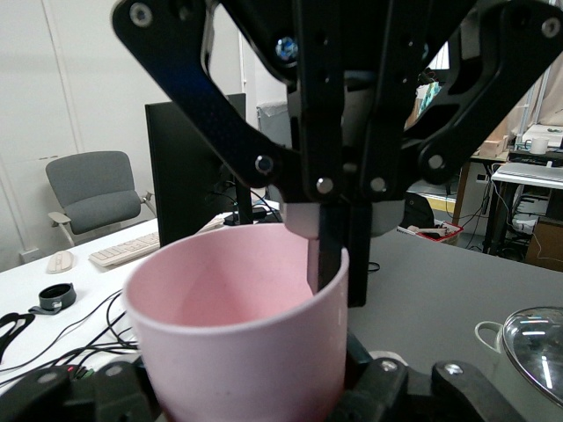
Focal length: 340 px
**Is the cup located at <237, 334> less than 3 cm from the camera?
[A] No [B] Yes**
[A] No

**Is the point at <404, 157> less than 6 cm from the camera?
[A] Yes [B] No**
[B] No

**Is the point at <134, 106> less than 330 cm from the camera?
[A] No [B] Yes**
[B] Yes

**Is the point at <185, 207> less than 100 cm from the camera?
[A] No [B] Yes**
[B] Yes

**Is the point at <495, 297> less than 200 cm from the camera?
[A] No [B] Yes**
[B] Yes

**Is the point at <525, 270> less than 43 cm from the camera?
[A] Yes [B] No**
[B] No

